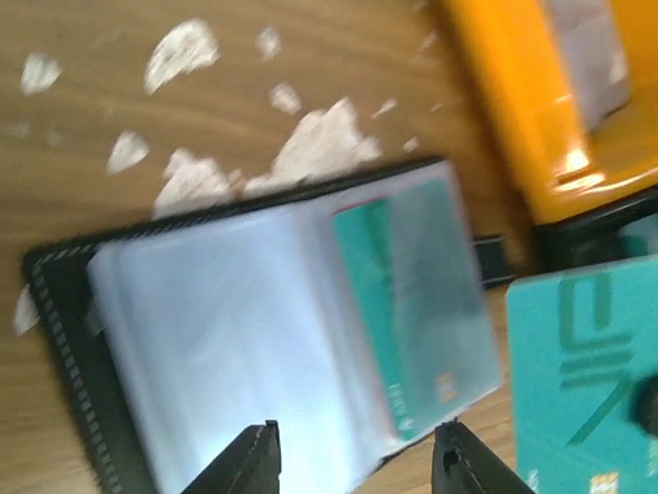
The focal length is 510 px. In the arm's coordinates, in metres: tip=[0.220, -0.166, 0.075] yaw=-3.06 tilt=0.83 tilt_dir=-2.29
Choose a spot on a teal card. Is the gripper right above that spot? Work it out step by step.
Teal card: pixel (594, 332)
Where the gripper would land: (222, 412)
Offset right in the image ~ 0.073 m
Offset up in the image ~ 0.021 m
Image right, in the arm's axes = (cos(yaw), sin(yaw)) = (cos(-3.06), sin(-3.06)) = (-0.997, -0.082)
Image up, in the arm's axes = (-sin(yaw), cos(yaw)) = (0.082, -0.997)
Move = offset right * image right + offset up * image up = 0.073 * (-0.997, -0.082) + 0.021 * (0.082, -0.997) = (-0.071, -0.027) m
New position = tip + move = (0.220, -0.166) + (-0.071, -0.027) = (0.149, -0.193) m
Length of the move = sqrt((-0.071)**2 + (-0.027)**2) = 0.076 m
Lined up (within 0.02 m)? 0.076 >= 0.02, so no
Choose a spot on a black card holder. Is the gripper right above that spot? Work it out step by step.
Black card holder: pixel (55, 268)
Where the gripper would land: (222, 412)
Offset right in the image ~ -0.042 m
Offset up in the image ~ 0.039 m
Image right, in the arm's axes = (cos(yaw), sin(yaw)) = (cos(-3.06), sin(-3.06)) = (-0.997, -0.082)
Image up, in the arm's axes = (-sin(yaw), cos(yaw)) = (0.082, -0.997)
Move = offset right * image right + offset up * image up = -0.042 * (-0.997, -0.082) + 0.039 * (0.082, -0.997) = (0.045, -0.035) m
New position = tip + move = (0.220, -0.166) + (0.045, -0.035) = (0.265, -0.201) m
Length of the move = sqrt(0.045**2 + (-0.035)**2) = 0.057 m
Lined up (within 0.02 m)? 0.057 >= 0.02, so no
